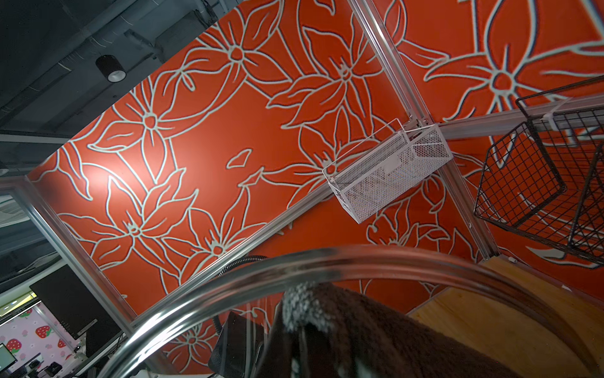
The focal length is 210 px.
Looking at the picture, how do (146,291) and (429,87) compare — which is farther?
(146,291)

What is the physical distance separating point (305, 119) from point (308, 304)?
57.0 cm

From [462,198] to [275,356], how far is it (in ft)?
2.464

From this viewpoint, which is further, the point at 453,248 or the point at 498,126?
the point at 453,248

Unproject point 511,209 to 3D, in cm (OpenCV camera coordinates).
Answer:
(50.4, 4.5, 52.7)

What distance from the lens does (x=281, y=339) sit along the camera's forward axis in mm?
70

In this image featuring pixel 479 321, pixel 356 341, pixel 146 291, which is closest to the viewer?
pixel 356 341

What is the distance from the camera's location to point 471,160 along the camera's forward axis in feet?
1.819

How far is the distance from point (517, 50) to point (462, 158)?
0.953 ft

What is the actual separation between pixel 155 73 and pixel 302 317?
704mm

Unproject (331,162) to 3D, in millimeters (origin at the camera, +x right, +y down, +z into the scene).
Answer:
(86, -72, 624)

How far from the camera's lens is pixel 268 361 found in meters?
0.062

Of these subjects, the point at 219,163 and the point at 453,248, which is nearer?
the point at 219,163

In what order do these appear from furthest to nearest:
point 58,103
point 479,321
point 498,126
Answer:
point 58,103, point 479,321, point 498,126

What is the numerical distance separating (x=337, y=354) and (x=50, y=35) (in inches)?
114.23

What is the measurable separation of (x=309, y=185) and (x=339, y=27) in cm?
41.0

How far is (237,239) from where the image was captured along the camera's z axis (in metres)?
0.640

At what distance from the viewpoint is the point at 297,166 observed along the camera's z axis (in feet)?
2.036

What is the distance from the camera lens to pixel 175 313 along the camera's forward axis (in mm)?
94

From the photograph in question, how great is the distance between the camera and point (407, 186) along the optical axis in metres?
0.482

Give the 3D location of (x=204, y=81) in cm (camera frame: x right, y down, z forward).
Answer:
(-26.7, -27.3, 56.7)

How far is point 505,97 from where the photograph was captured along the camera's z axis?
0.391m

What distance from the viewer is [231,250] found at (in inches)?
25.14
